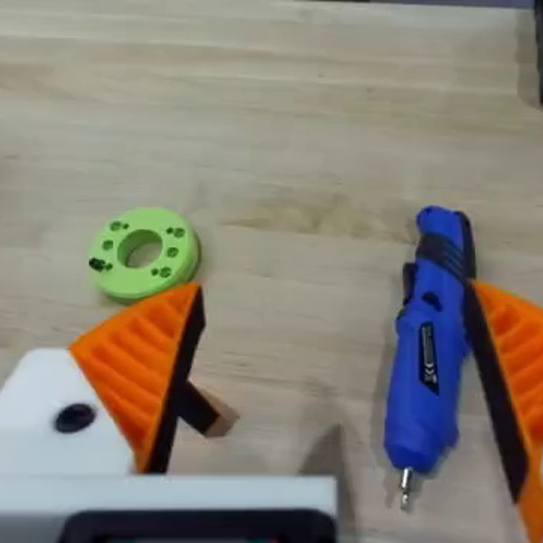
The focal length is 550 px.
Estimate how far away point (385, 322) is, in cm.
43.3
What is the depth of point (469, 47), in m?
0.576
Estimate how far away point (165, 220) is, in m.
0.470
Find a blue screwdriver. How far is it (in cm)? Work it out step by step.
Position in the image: (433, 346)
Endpoints: (417, 472), (446, 209)
Size in the image = sqrt((446 - 417)**2 + (472 - 209)**2) = 265 px
Real size ~ 19.8 cm
Distance = focal length * real size / size in the image = 550 * 19.8 / 265 = 41.1 cm
